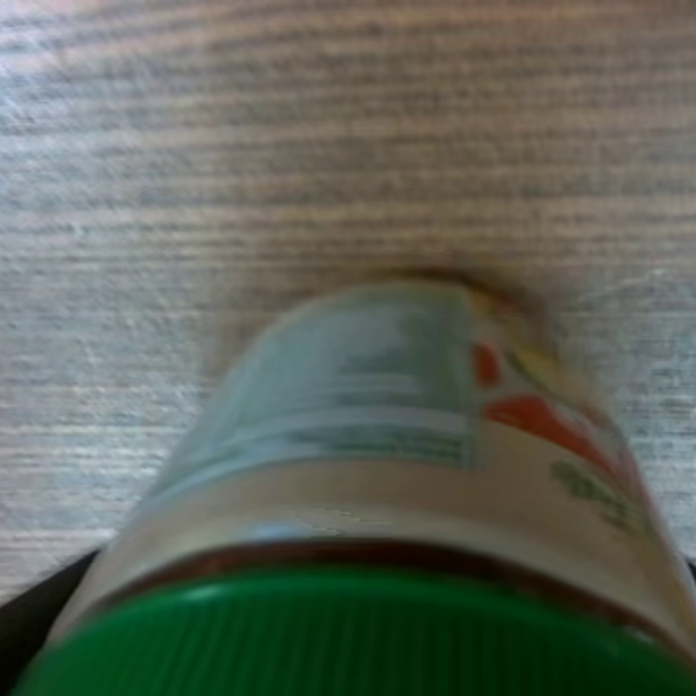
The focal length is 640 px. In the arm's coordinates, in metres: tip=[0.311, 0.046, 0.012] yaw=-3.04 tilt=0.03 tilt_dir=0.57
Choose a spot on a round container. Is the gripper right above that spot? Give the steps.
Round container: pixel (393, 544)
Going straight down, the gripper lands at: (388, 485)
Error right in the image ≈ 0.002 m
Error up in the image ≈ 0.035 m, ignoring height (the point only appears below the landing spot because of the viewpoint)
Image right, in the arm's axes = (cos(yaw), sin(yaw)) = (cos(-3.04), sin(-3.04)) = (-0.995, -0.101)
Image up, in the arm's axes = (-sin(yaw), cos(yaw)) = (0.101, -0.995)
Move = error right × image right + error up × image up = 0.002 × (-0.995, -0.101) + 0.035 × (0.101, -0.995) = (0.002, -0.035) m
New position = tip + move = (0.311, 0.046) + (0.002, -0.035) = (0.313, 0.011) m
Distance to move = √(0.002² + (-0.035)²) = 0.035 m
Lined up (within 0.02 m)? 0.035 ≥ 0.02, so no
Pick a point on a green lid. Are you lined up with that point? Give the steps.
Green lid: pixel (294, 636)
Going straight down, the gripper lands at: (388, 485)
Error right in the image ≈ -0.006 m
Error up in the image ≈ 0.033 m, ignoring height (the point only appears below the landing spot because of the viewpoint)
Image right, in the arm's axes = (cos(yaw), sin(yaw)) = (cos(-3.04), sin(-3.04)) = (-0.995, -0.101)
Image up, in the arm's axes = (-sin(yaw), cos(yaw)) = (0.101, -0.995)
Move = error right × image right + error up × image up = -0.006 × (-0.995, -0.101) + 0.033 × (0.101, -0.995) = (0.009, -0.032) m
New position = tip + move = (0.311, 0.046) + (0.009, -0.032) = (0.320, 0.014) m
Distance to move = √(0.009² + (-0.032)²) = 0.033 m
Lined up (within 0.02 m)? 0.033 ≥ 0.02, so no
